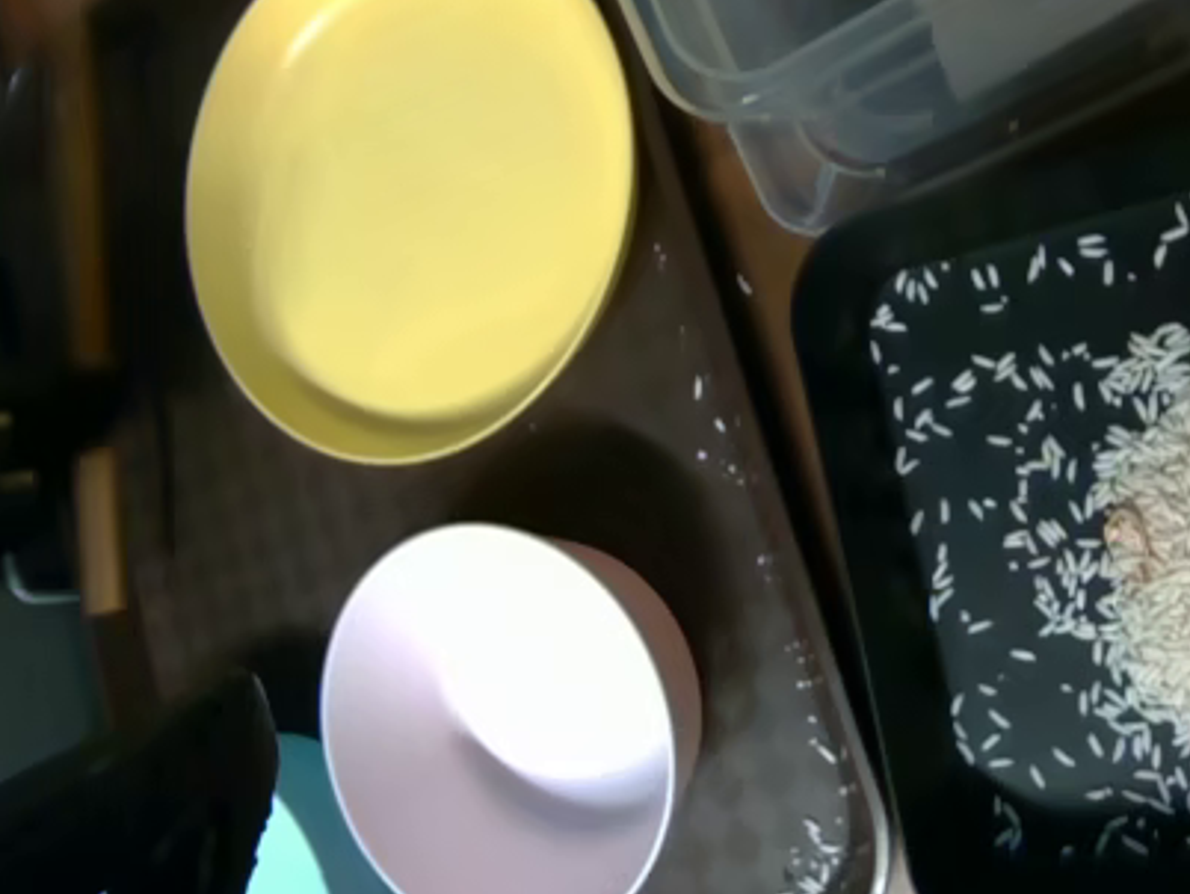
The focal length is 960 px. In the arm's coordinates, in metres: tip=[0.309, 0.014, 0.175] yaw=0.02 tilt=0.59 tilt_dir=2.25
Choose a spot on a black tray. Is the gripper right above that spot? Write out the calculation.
Black tray: pixel (1028, 889)
Where the gripper would land: (987, 550)
Offset right in the image ≈ 0.012 m
Offset up in the image ≈ -0.089 m
Image right, in the arm's axes = (cos(yaw), sin(yaw)) = (cos(0.02), sin(0.02)) = (1.000, 0.020)
Image up, in the arm's axes = (-sin(yaw), cos(yaw)) = (-0.020, 1.000)
Move = offset right × image right + offset up × image up = 0.012 × (1.000, 0.020) + (-0.089) × (-0.020, 1.000) = (0.014, -0.089) m
Target = tip + move = (0.309, 0.014) + (0.014, -0.089) = (0.323, -0.075) m
Distance to move = √(0.014² + (-0.089)²) = 0.090 m
Lined up (within 0.02 m)? 0.090 ≥ 0.02, so no
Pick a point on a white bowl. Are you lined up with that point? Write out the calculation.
White bowl: pixel (510, 673)
Where the gripper would land: (987, 550)
Offset right in the image ≈ -0.150 m
Offset up in the image ≈ -0.048 m
Image right, in the arm's axes = (cos(yaw), sin(yaw)) = (cos(0.02), sin(0.02)) = (1.000, 0.020)
Image up, in the arm's axes = (-sin(yaw), cos(yaw)) = (-0.020, 1.000)
Move = offset right × image right + offset up × image up = -0.150 × (1.000, 0.020) + (-0.048) × (-0.020, 1.000) = (-0.149, -0.051) m
Target = tip + move = (0.309, 0.014) + (-0.149, -0.051) = (0.160, -0.037) m
Distance to move = √((-0.149)² + (-0.051)²) = 0.157 m
Lined up (within 0.02 m)? 0.157 ≥ 0.02, so no
